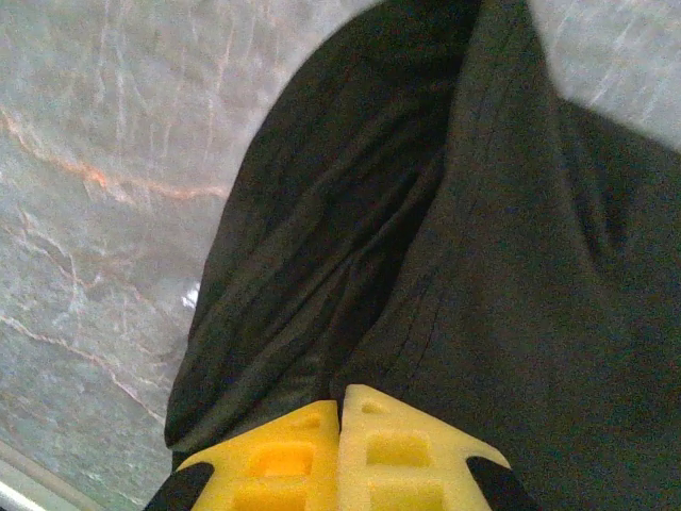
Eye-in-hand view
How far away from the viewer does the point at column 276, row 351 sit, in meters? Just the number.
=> 0.163
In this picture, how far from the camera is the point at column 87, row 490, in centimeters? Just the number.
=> 18.4
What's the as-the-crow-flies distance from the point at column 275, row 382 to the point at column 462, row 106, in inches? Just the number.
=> 4.9
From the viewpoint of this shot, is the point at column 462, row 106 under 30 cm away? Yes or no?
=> yes
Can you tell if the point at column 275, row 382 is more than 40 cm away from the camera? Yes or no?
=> no
